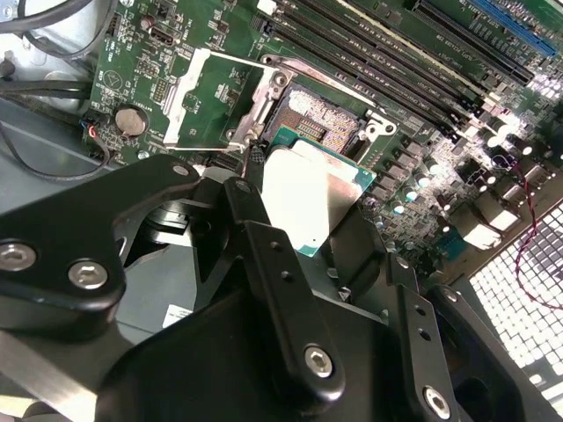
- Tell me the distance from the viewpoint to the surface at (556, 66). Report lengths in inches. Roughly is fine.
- About 9 inches
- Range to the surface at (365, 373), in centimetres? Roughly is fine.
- About 8 centimetres
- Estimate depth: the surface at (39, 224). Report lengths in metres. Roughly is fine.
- About 0.07 metres
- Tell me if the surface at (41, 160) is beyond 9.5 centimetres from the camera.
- Yes
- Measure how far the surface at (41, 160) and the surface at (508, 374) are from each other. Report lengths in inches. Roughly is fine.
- About 11 inches
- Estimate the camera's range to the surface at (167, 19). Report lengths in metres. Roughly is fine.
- About 0.20 metres
